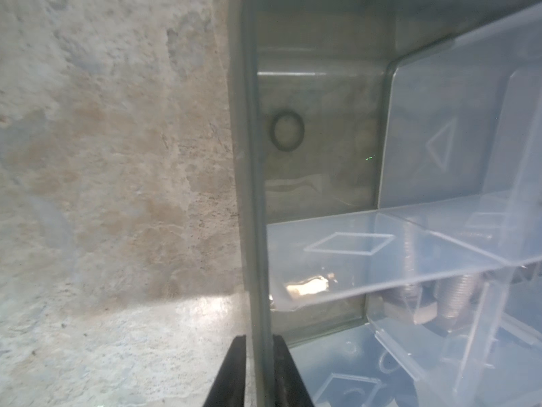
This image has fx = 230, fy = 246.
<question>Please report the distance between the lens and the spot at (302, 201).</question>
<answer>11.2 cm</answer>
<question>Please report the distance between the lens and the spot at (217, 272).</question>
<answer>10.5 cm</answer>
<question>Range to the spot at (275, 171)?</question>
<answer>10.4 cm</answer>
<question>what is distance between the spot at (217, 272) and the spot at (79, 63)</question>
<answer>9.0 cm</answer>
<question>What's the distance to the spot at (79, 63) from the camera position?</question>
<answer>7.7 cm</answer>
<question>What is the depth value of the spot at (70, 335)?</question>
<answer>9.3 cm</answer>
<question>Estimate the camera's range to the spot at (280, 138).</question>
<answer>10.1 cm</answer>
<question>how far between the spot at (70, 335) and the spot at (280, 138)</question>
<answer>12.4 cm</answer>
